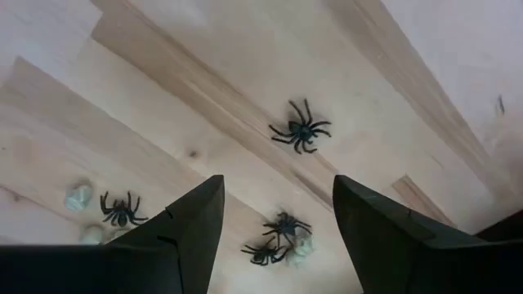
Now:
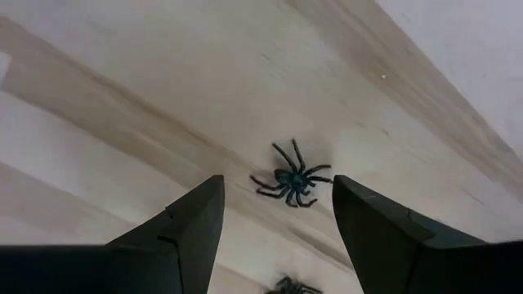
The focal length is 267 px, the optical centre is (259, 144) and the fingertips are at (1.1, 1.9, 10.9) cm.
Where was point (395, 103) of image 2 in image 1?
[384, 77]
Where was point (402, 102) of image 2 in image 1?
[389, 77]
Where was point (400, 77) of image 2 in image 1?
[390, 57]
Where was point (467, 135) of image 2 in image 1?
[435, 110]
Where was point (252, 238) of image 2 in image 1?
[262, 176]
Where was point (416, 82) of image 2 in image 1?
[401, 63]
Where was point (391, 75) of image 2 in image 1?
[383, 55]
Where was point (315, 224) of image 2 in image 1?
[312, 169]
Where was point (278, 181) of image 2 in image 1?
[290, 130]
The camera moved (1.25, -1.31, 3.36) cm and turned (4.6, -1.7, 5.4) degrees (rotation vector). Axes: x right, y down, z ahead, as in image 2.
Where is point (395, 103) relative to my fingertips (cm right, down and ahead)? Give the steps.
Match in image 1: (384, 77)
Lens distortion: small
Corrected for the turn = (384, 77) rotated by (-4.6, 1.7, -5.4) degrees = (385, 87)
Disparity in y = 87 - 103 = -16 px
Pixels from centre = 87 - 144 = -57 px
Depth = (focal length × move down - pixels from centre × move ahead) / disparity = (267 × (-1.31) - (-57) × 3.36) / (-16) = (-349.77 - (-191.52)) / (-16) = -158.25 / (-16) = 9.9 cm
Right of the camera = (x - centre x) × depth / focal length = (395 - 259) × 9.9 / 267 = 5.0 cm
Down from the camera = (y - centre y) × depth / focal length = (103 - 144) × 9.9 / 267 = -1.5 cm
Offset = (right, down, depth) - fingertips = (5.0, -1.5, 9.9) - (1.1, 1.9, 10.9) = (3.9, -3.4, -1.0) cm
Is that point where the fingertips would close? no
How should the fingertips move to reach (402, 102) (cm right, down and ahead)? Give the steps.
Match in image 1: (389, 77)
Lens distortion: small
Corrected for the turn = (389, 77) rotated by (-4.6, 1.7, -5.4) degrees = (391, 86)
Disparity in y = 86 - 102 = -16 px
Pixels from centre = 86 - 144 = -58 px
Depth = (focal length × move down - pixels from centre × move ahead) / disparity = (267 × (-1.31) - (-58) × 3.36) / (-16) = (-349.77 - (-194.88)) / (-16) = -154.89 / (-16) = 9.7 cm
Right of the camera = (x - centre x) × depth / focal length = (402 - 259) × 9.7 / 267 = 5.2 cm
Down from the camera = (y - centre y) × depth / focal length = (102 - 144) × 9.7 / 267 = -1.5 cm
Offset = (right, down, depth) - fingertips = (5.2, -1.5, 9.7) - (1.1, 1.9, 10.9) = (4.1, -3.4, -1.2) cm
Is that point where the fingertips would close? no
